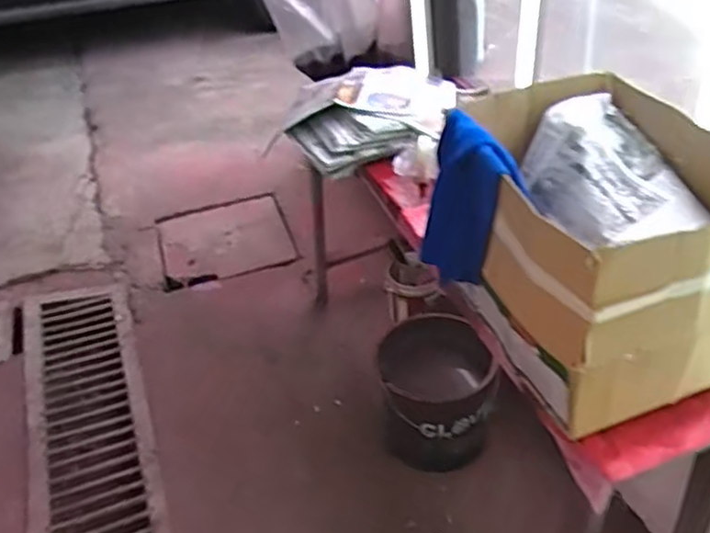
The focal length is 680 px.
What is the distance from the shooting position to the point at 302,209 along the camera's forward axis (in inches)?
111.25

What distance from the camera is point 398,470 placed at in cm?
171.2

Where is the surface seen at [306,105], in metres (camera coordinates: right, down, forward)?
(-0.126, -0.426, 1.859)

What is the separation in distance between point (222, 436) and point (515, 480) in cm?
81.0

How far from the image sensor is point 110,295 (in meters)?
2.507

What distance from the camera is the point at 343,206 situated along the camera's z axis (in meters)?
2.199

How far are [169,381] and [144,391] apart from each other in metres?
0.074

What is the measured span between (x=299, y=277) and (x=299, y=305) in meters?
0.135

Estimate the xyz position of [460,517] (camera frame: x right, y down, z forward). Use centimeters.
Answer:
(24.8, 59.1, 156.2)

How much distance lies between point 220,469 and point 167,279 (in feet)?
3.061

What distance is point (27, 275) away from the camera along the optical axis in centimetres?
263.7

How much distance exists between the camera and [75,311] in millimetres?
2459

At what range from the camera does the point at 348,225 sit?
2.229m

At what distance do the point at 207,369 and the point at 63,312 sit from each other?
2.087 feet

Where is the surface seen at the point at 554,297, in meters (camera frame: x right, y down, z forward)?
(0.246, 0.038, 0.826)

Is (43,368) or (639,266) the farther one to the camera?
(43,368)

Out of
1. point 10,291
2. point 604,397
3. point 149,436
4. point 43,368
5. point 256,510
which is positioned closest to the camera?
point 604,397

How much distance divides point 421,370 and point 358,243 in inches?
24.93

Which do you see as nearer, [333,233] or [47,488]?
[47,488]

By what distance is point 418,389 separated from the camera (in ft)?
5.800

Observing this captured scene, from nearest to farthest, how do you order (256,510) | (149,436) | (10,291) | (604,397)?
1. (604,397)
2. (256,510)
3. (149,436)
4. (10,291)

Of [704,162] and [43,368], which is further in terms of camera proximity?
[43,368]

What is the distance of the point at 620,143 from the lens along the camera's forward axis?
1.062 meters
